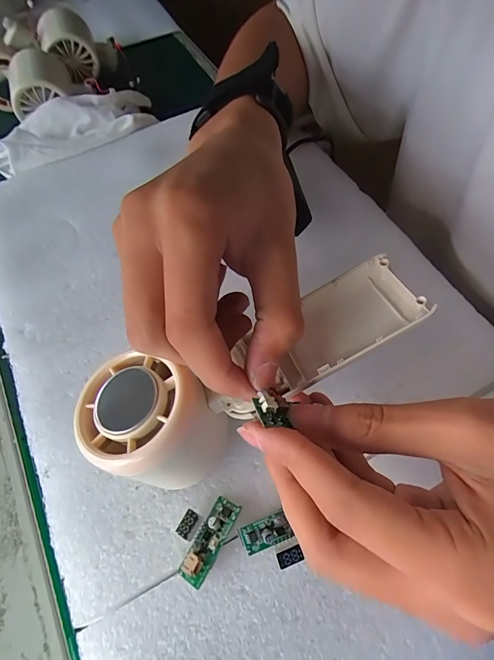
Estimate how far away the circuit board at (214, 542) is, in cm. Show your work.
Edges: (230, 500), (187, 581)
Actual span ≈ 4.4 cm
Span in pixels = √((230 − 187)² + (581 − 500)²) = 92 px
Focal length ≈ 380 px
Distance = focal length × actual span ÷ span in pixels = 380 × 4.4 ÷ 92 = 18.2 cm
